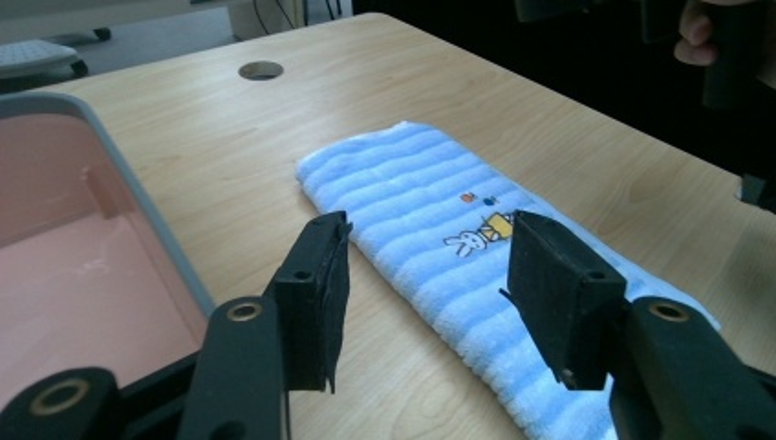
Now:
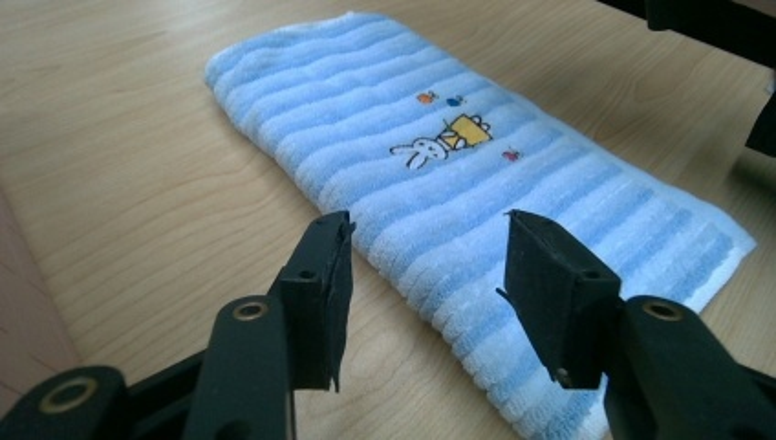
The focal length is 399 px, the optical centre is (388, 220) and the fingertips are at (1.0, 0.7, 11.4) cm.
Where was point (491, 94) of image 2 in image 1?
[517, 196]
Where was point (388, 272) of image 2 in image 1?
[449, 337]
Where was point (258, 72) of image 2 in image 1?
[339, 172]
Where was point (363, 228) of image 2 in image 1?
[430, 302]
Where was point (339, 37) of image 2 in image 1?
[397, 143]
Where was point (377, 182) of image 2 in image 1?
[438, 267]
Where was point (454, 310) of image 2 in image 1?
[500, 368]
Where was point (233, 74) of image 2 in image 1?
[320, 173]
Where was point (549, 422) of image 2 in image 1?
out of view
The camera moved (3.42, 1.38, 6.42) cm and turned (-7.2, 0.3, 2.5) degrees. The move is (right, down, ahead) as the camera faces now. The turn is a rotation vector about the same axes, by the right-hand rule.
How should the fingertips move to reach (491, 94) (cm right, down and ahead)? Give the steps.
In image 1: (517, 196)
Lens distortion: small
Without the rotation = (517, 196) rotated by (7.2, -0.3, -2.5) degrees = (515, 139)
Disparity in y = 139 - 94 = 45 px
Pixels from centre = 139 - 220 = -81 px
Depth = (focal length · move down - pixels from centre · move ahead) / disparity = (399 · 1.38 - (-81) · 6.42) / 45 = (550.62 - (-520.02)) / 45 = 1070.64 / 45 = 23.8 cm
Right of the camera = (x - centre x) · depth / focal length = (491 - 388) · 23.8 / 399 = 6.1 cm
Down from the camera = (y - centre y) · depth / focal length = (94 - 220) · 23.8 / 399 = -7.5 cm
From the fingertips = (right, down, depth) - fingertips = (6.1, -7.5, 23.8) - (1.0, 0.7, 11.4) = (5.1, -8.2, 12.4) cm
Between the fingers? no
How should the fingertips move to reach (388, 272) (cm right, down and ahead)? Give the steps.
In image 1: (449, 337)
Lens distortion: small
Without the rotation = (449, 337) rotated by (7.2, -0.3, -2.5) degrees = (449, 282)
Disparity in x = 449 - 388 = 61 px
Pixels from centre = 449 - 388 = 61 px
Depth = (focal length · move right - pixels from centre · move ahead) / disparity = (399 · 3.42 - 61 · 6.42) / 61 = (1364.58 - 391.62) / 61 = 972.96 / 61 = 16.0 cm
Right of the camera = (x - centre x) · depth / focal length = (388 - 388) · 16.0 / 399 = 0.0 cm
Down from the camera = (y - centre y) · depth / focal length = (272 - 220) · 16.0 / 399 = 2.1 cm
From the fingertips = (right, down, depth) - fingertips = (0.0, 2.1, 16.0) - (1.0, 0.7, 11.4) = (-1.0, 1.4, 4.6) cm
Between the fingers? no
